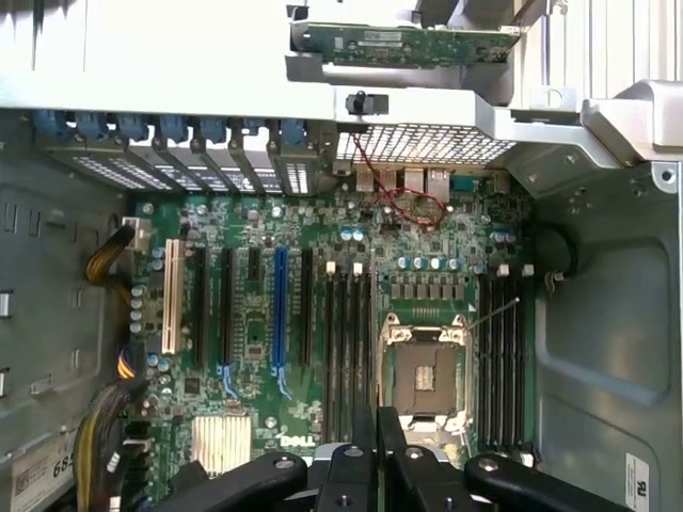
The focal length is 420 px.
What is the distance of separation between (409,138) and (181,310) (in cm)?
21.4

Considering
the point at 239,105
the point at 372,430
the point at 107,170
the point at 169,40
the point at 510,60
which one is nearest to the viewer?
the point at 372,430

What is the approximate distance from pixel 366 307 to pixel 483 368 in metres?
0.11

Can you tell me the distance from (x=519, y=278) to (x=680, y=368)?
13.9 centimetres

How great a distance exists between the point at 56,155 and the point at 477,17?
1.120 feet

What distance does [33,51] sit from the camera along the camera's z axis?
348mm

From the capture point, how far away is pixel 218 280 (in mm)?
331

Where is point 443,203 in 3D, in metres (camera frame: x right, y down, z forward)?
(0.084, -0.047, 0.344)

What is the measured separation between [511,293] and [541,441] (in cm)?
11.9

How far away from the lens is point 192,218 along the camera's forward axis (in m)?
0.33

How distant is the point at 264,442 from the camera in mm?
328

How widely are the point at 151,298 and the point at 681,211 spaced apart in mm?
339

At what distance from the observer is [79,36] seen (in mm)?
351

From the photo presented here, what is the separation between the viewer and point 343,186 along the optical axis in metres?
0.33

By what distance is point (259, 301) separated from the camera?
333mm

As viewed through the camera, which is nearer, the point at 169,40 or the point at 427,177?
the point at 427,177

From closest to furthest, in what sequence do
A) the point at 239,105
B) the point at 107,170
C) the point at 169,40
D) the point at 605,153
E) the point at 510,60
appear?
the point at 239,105
the point at 605,153
the point at 107,170
the point at 510,60
the point at 169,40

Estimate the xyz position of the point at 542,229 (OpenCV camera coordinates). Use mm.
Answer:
(162, -25, 335)

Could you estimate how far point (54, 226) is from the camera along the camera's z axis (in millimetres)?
242

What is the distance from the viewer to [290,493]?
89mm

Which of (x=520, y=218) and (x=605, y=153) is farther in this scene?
(x=520, y=218)

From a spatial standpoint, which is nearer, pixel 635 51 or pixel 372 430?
pixel 372 430

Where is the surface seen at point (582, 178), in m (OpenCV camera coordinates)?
(0.138, -0.047, 0.238)
